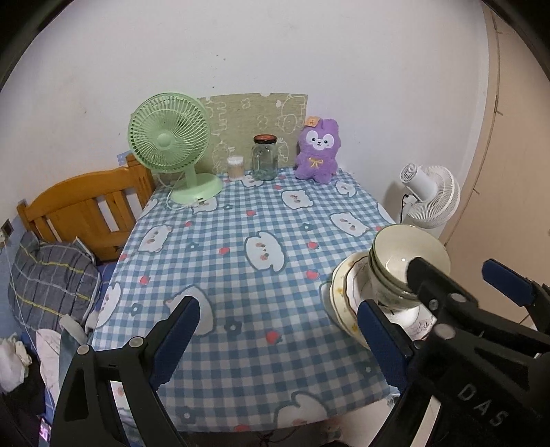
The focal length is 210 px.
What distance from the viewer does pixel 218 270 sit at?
0.389 metres

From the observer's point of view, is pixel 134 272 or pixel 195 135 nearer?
pixel 134 272

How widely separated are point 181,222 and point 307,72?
0.598 m

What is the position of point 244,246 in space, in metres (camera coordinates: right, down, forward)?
(-0.069, 0.012, 0.439)

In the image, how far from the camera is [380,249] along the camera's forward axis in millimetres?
275

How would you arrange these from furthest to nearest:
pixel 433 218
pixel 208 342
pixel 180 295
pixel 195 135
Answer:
pixel 433 218
pixel 195 135
pixel 180 295
pixel 208 342

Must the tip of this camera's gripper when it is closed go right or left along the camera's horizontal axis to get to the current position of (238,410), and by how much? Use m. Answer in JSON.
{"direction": "left", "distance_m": 0.051}

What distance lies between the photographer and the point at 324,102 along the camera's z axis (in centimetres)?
59.6

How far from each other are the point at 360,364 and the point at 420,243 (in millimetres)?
207

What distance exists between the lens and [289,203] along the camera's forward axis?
565 millimetres

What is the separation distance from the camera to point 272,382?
9.49 inches

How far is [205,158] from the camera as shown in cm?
65.8

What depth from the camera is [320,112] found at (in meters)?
0.619

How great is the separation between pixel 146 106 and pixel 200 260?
0.372 metres

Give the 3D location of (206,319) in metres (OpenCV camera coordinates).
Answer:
(-0.115, 0.128, 0.311)

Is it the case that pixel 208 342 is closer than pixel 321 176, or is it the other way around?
pixel 208 342

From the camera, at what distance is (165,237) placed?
455 mm

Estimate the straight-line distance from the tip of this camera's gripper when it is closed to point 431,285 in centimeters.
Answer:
9.0

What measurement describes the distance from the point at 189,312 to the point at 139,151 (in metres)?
0.500

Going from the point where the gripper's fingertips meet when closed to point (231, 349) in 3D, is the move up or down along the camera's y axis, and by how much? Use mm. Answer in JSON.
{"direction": "down", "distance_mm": 125}

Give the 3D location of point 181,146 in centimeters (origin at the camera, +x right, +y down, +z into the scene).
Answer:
(-22.2, -21.7, 41.6)

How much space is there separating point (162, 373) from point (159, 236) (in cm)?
45.7

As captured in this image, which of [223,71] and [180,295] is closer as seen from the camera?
[180,295]

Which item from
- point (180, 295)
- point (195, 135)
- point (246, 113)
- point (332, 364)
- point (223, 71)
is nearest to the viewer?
point (332, 364)

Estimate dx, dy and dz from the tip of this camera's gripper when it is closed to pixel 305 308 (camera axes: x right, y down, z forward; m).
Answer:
(0.045, 0.076, 0.202)

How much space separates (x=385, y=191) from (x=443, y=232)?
2.168 ft

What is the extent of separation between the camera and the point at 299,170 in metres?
0.660
